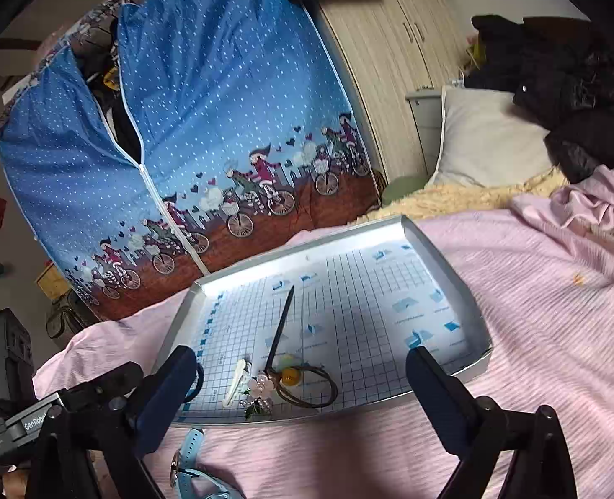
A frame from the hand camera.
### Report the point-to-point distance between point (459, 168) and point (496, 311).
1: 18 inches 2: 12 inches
1

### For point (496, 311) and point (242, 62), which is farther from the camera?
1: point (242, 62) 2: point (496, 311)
1

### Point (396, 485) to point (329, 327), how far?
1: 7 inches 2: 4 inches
1

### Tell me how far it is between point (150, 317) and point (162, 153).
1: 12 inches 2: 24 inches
2

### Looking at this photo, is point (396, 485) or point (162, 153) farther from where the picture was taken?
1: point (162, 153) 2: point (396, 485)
1

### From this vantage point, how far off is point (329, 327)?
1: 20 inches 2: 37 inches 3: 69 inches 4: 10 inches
4

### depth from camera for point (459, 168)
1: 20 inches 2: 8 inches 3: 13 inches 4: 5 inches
1

